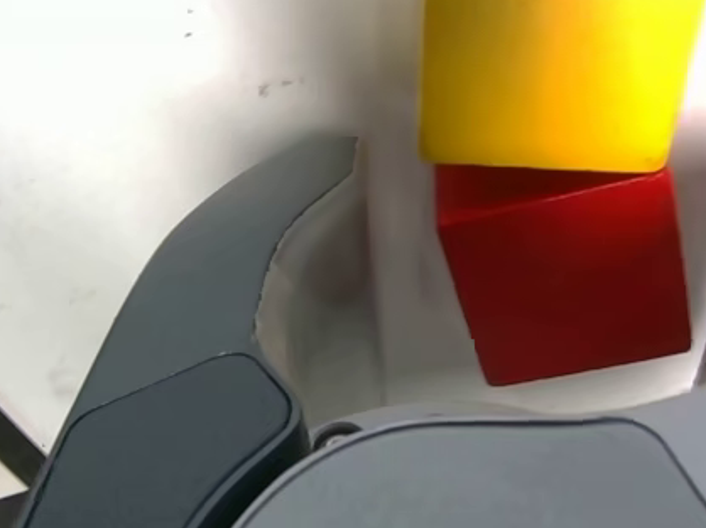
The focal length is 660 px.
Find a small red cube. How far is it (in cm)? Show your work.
Location: (568, 274)
Edge pixels: (453, 277), (682, 250)
Span in the image = √((682 − 453)² + (277 − 250)²) = 231 px
Physical span ≈ 3.9 cm
Distance = focal length × physical span / span in the image = 660 × 3.9 / 231 = 11.1 cm
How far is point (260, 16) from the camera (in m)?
0.139
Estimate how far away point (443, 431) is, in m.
0.061
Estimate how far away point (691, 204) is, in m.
0.152
